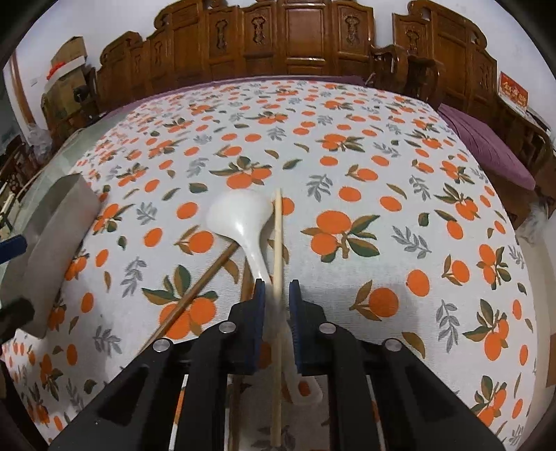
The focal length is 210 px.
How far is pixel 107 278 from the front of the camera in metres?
0.148

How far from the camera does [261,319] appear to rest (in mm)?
90

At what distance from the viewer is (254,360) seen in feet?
0.218

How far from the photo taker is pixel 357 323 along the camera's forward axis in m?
0.118

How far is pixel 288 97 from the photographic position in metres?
0.349

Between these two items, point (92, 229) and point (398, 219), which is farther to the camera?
point (92, 229)

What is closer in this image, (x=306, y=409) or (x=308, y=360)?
(x=308, y=360)

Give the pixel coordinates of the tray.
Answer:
(59, 222)

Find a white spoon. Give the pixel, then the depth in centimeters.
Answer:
(239, 211), 15.6 centimeters

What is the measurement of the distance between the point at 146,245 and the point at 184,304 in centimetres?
7.3

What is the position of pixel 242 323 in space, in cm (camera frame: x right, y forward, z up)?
(-1.5, 8.5, -3.8)

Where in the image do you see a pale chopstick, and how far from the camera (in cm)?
[278, 222], 16.6 cm

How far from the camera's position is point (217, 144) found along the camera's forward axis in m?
0.253

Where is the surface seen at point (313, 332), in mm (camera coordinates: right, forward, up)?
(15, 79, -40)

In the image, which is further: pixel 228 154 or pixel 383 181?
pixel 228 154

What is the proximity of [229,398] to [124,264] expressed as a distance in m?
0.142

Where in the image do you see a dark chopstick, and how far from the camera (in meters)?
[195, 287], 0.139 meters

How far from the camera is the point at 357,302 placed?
127 millimetres

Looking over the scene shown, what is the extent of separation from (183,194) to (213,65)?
119.6 cm

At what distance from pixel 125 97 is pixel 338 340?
1.917 m

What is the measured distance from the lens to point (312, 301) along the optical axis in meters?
0.130
